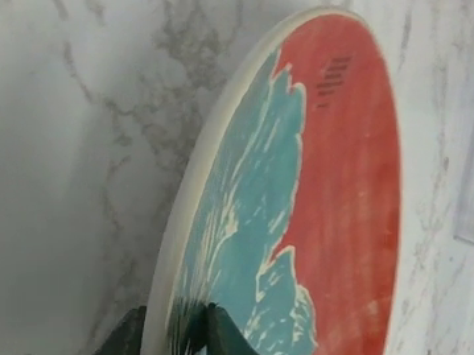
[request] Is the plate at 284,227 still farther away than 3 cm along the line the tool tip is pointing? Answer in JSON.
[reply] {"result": true}
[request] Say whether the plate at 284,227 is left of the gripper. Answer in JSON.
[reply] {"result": false}
